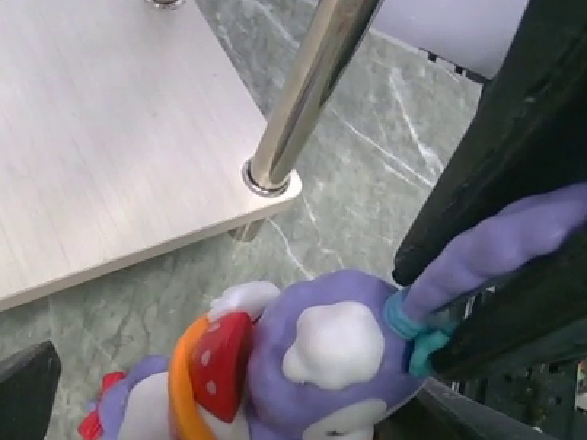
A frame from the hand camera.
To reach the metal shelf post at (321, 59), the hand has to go right.
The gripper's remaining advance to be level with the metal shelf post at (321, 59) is 0.17 meters.
